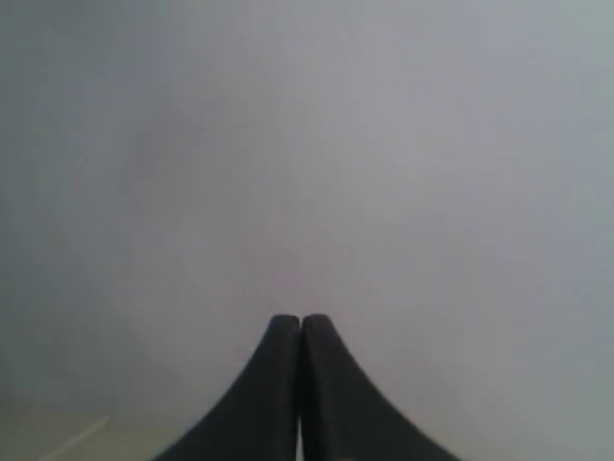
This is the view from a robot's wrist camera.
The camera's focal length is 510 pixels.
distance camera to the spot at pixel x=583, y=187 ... 57.2 cm
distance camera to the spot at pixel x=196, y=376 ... 81.1 cm
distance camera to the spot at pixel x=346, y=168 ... 64.1 cm
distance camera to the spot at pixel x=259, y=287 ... 73.1 cm
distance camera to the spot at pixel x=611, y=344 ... 61.2 cm
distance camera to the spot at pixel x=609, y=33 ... 52.4 cm
